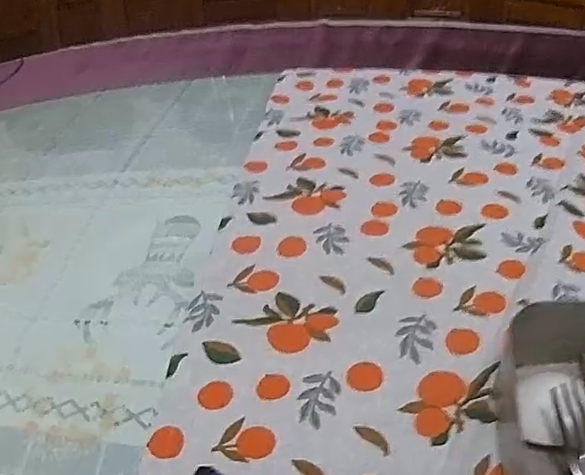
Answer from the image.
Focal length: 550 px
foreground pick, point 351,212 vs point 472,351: point 472,351
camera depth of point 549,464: 241 millimetres
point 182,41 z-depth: 1195 millimetres
